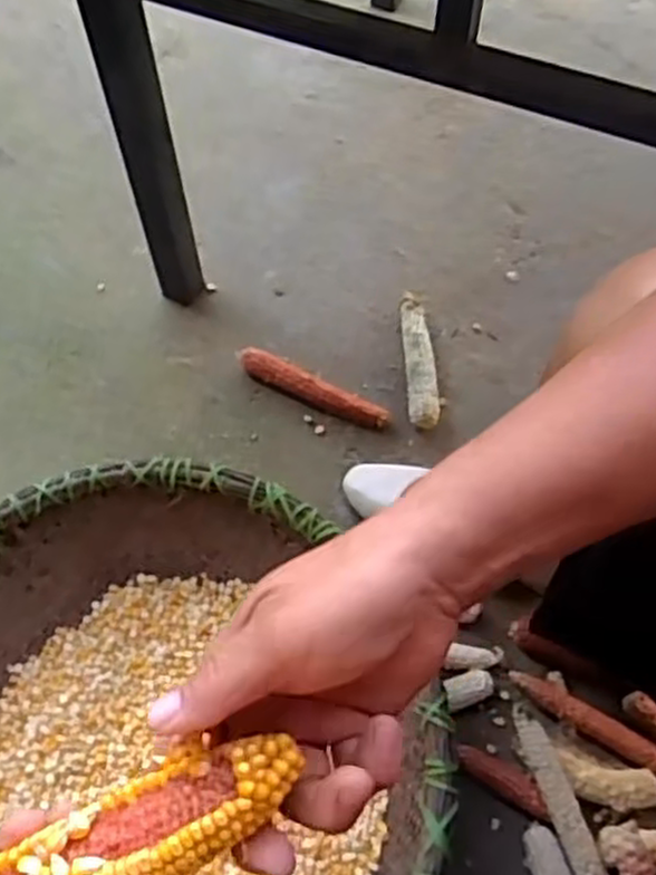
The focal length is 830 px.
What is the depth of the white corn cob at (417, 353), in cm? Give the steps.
Edges: (412, 294), (424, 430)
Actual size ~ 15.7 cm
Apparent size = sqrt((424 - 412)**2 + (430 - 294)**2) = 137 px
Distance from the camera = focal length * actual size / apparent size = 830 * 15.7 / 137 = 95.1 cm
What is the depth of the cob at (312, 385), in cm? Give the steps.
Edges: (239, 355), (388, 425)
Actual size ~ 18.6 cm
Apparent size = sqrt((388 - 239)**2 + (425 - 355)**2) = 165 px
Distance from the camera = focal length * actual size / apparent size = 830 * 18.6 / 165 = 93.6 cm
